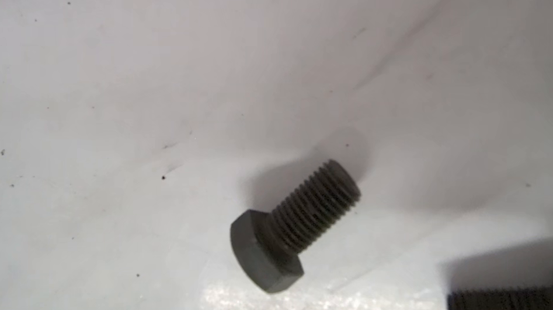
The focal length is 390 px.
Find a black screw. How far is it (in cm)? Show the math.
Position in the image: (272, 236)
Opposite edges: (242, 267), (355, 183)
Span in pixels = √((355 − 242)² + (267 − 183)²) = 141 px
True span ≈ 4.2 cm
Depth = focal length × true span ÷ span in pixels = 390 × 4.2 ÷ 141 = 11.6 cm
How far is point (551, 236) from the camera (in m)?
0.12
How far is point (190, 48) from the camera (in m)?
0.13
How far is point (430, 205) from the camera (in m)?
0.12
